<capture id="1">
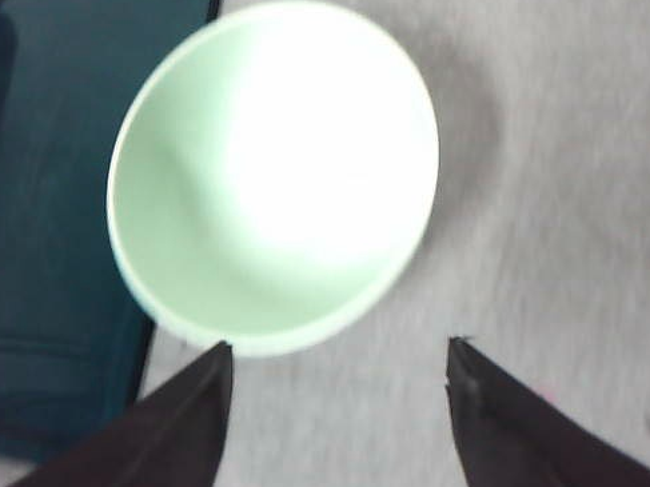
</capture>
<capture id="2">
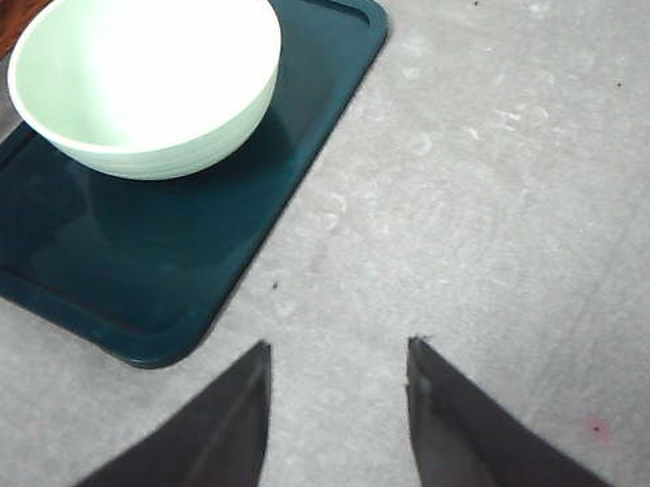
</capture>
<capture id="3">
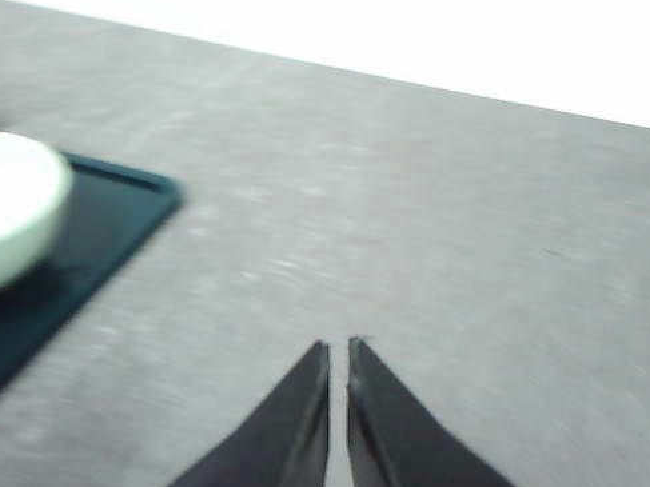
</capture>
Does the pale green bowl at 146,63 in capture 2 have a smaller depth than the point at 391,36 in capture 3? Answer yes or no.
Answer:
Yes
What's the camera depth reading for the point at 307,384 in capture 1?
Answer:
About 264 mm
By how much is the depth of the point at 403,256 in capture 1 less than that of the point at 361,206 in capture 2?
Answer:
104 mm
